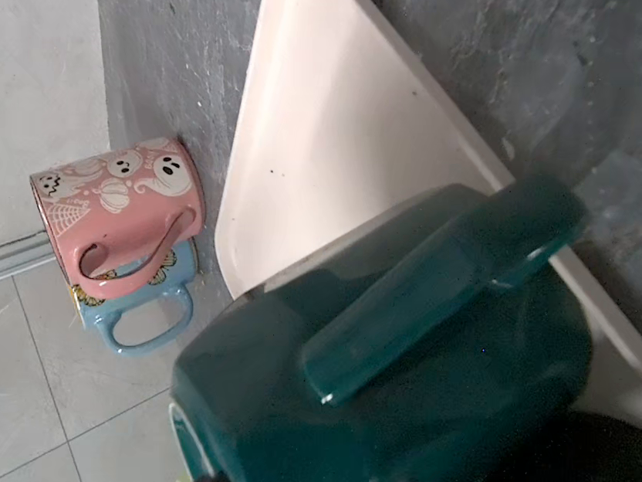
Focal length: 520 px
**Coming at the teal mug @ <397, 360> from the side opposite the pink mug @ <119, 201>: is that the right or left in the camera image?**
right

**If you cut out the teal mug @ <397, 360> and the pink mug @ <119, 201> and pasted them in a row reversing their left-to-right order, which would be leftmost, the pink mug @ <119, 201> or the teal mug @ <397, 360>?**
the teal mug

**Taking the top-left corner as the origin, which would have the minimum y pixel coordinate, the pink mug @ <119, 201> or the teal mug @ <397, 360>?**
the pink mug

